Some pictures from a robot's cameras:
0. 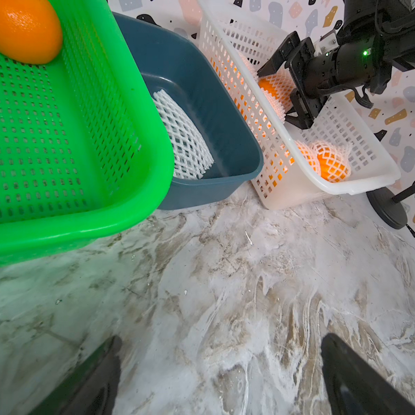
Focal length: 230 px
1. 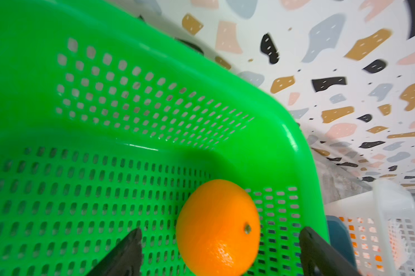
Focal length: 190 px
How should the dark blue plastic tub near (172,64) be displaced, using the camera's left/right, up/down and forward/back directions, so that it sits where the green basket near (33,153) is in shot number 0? Left 101 mm, down 156 mm, back 129 mm.
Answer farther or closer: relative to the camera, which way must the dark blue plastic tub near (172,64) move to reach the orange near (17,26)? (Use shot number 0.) Closer.
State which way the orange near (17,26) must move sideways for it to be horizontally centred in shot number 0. Right.
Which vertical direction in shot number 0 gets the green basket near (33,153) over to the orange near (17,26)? Up.
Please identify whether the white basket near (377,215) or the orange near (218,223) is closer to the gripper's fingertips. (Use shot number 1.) The orange.
